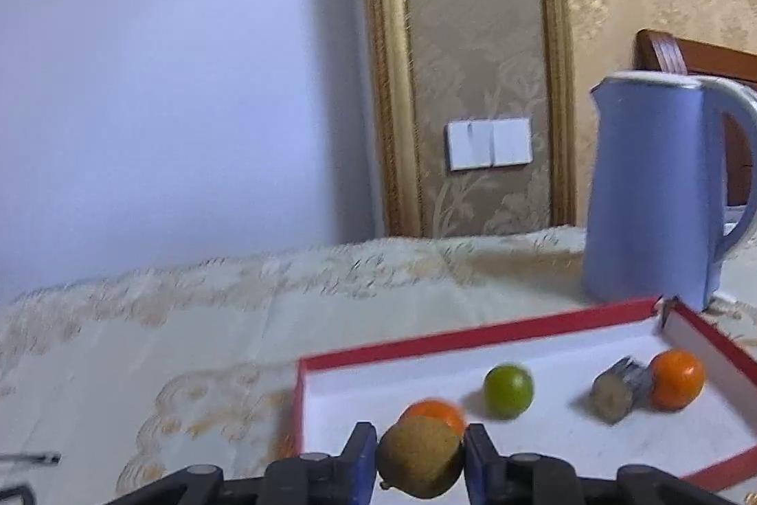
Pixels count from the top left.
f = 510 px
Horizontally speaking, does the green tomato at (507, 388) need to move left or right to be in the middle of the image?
Left
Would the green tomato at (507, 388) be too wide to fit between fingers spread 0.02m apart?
Yep
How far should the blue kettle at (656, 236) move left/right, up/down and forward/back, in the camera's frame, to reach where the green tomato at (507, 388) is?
0.161m left, 0.120m down, 0.108m back
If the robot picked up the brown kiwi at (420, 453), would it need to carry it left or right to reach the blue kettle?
Right
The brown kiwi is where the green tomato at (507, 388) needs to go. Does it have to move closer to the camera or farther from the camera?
Closer
